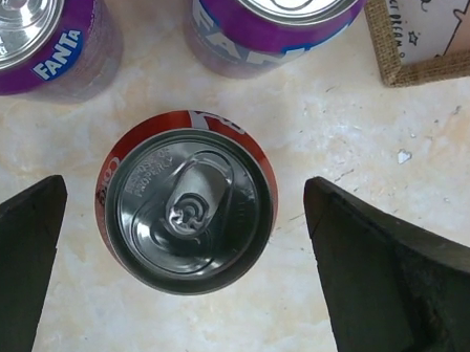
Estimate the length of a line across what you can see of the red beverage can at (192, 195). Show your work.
Real size ≈ 6.0 cm
Edges: (123, 265), (251, 137)
Size in the image = √((251 − 123)² + (265 − 137)²) = 181 px
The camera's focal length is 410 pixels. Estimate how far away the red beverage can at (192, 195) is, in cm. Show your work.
Distance = focal length × real size / size in the image = 410 × 6.0 / 181 = 13.6 cm
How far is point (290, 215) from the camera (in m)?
0.247
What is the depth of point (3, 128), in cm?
24.1
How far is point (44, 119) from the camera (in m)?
0.242
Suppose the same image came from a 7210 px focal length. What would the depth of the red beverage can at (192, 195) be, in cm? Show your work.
Distance = focal length × real size / size in the image = 7210 × 6.0 / 181 = 239.0 cm
